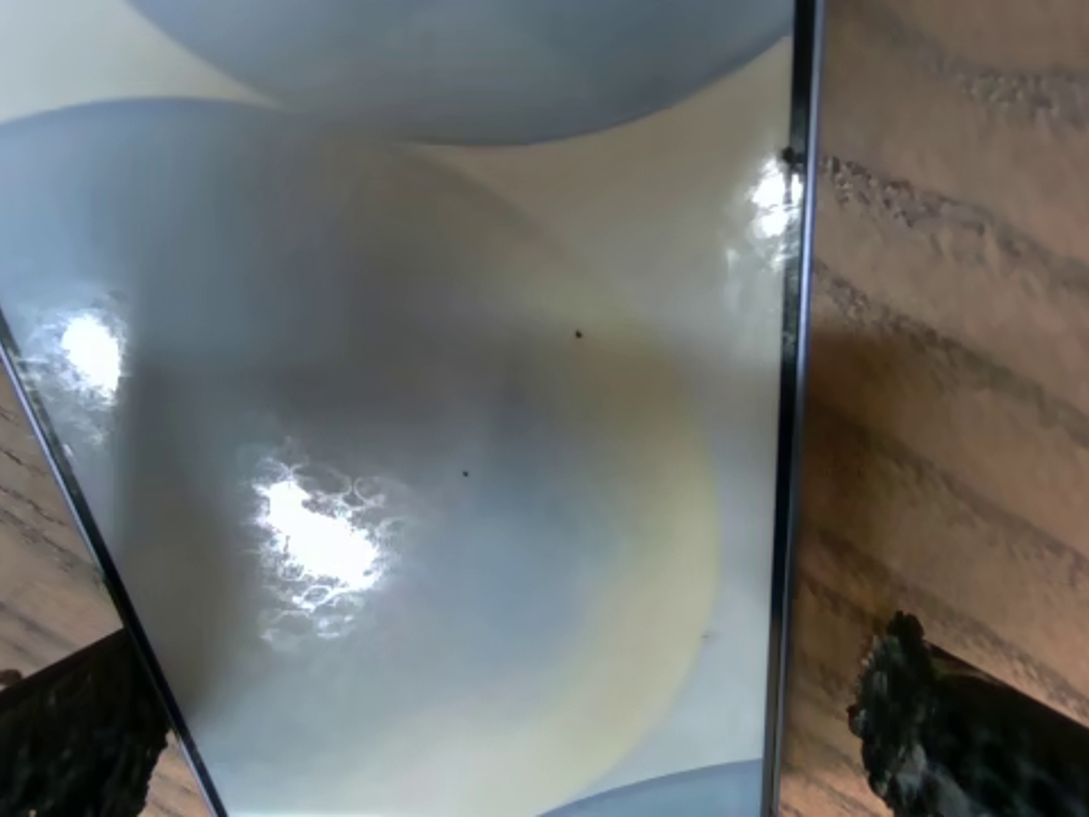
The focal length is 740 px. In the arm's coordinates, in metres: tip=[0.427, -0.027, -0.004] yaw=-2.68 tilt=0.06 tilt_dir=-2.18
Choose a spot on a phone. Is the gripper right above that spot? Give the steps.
Phone: pixel (382, 241)
Spot straight below the gripper: (521, 670)
Offset right in the image ≈ -0.014 m
Offset up in the image ≈ 0.055 m
Image right, in the arm's axes = (cos(yaw), sin(yaw)) = (cos(-2.68), sin(-2.68)) = (-0.895, -0.445)
Image up, in the arm's axes = (-sin(yaw), cos(yaw)) = (0.445, -0.895)
Move = offset right · image right + offset up · image up = -0.014 · (-0.895, -0.445) + 0.055 · (0.445, -0.895) = (0.037, -0.043) m
Goal = tip + move = (0.427, -0.027) + (0.037, -0.043) = (0.464, -0.070) m
Distance to move = √(0.037² + (-0.043)²) = 0.057 m
Lined up (within 0.02 m)? 0.057 ≥ 0.02, so no
